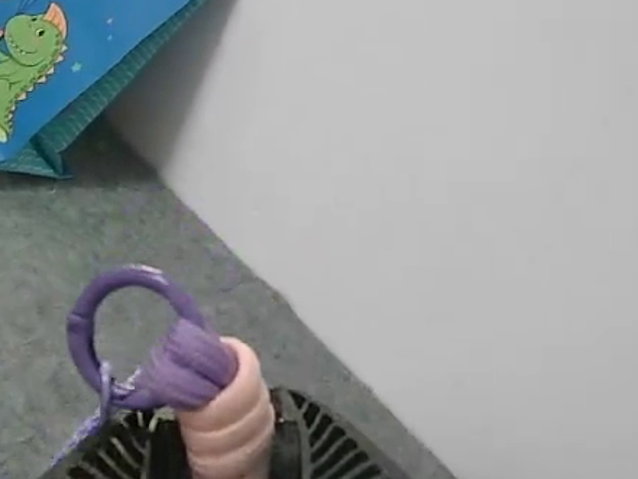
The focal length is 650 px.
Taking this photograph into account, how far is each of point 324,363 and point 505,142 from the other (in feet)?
0.719

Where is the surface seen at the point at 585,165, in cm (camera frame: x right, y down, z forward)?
(16.3, -4.5, 41.6)

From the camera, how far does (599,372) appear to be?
430 mm

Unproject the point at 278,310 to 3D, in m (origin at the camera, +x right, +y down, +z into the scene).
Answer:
(-0.034, 0.060, 0.551)

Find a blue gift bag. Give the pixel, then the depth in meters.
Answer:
[45, 35], 0.526 meters

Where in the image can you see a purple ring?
(123, 326)

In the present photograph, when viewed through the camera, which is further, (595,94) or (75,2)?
(75,2)

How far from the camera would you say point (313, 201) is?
1.747 feet

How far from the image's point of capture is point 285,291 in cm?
56.3

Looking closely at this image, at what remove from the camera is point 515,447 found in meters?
0.469

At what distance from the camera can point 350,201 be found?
20.19 inches

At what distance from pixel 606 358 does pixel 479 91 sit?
7.50 inches

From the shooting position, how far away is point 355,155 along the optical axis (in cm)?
50.4

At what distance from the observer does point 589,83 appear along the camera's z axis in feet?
1.342

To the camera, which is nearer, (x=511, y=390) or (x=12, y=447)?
(x=12, y=447)

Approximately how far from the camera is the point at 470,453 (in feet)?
1.605

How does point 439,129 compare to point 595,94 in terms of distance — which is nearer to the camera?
point 595,94

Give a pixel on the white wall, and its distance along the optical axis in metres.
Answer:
(481, 214), 0.457 metres

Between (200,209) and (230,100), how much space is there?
0.105m

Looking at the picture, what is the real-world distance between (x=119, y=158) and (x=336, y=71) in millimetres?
240
